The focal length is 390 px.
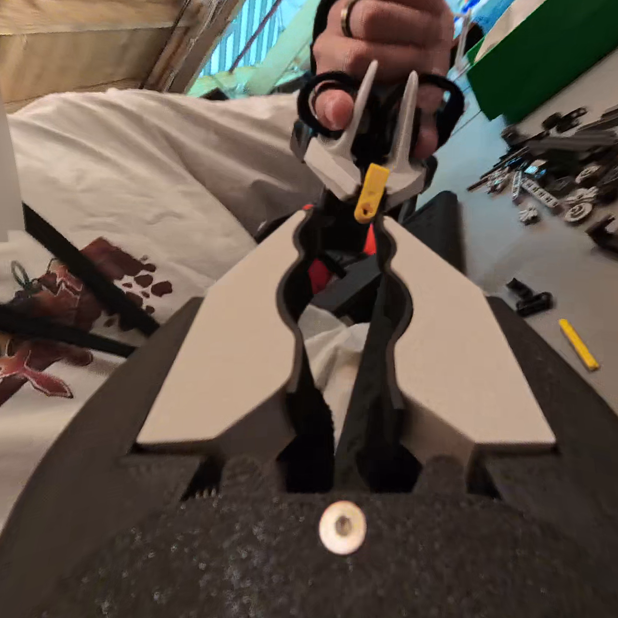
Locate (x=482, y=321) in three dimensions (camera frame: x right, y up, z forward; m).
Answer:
(0.040, -0.002, 0.084)

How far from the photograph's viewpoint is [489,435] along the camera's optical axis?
0.211ft

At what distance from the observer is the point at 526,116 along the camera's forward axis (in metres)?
0.474

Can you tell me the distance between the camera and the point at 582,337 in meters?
0.198

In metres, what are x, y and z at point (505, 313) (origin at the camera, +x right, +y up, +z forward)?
(0.046, 0.000, 0.086)

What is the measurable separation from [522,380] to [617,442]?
1.7 cm

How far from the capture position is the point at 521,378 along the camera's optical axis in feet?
0.237

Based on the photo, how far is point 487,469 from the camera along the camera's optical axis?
61mm

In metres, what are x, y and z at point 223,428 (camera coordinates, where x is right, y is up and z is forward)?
(-0.013, -0.019, 0.070)

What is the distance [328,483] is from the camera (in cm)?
27.0

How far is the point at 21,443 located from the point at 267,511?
0.257 metres

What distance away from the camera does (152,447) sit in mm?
70

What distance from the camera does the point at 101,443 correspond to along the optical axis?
7.1 centimetres

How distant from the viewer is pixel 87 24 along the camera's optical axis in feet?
11.697
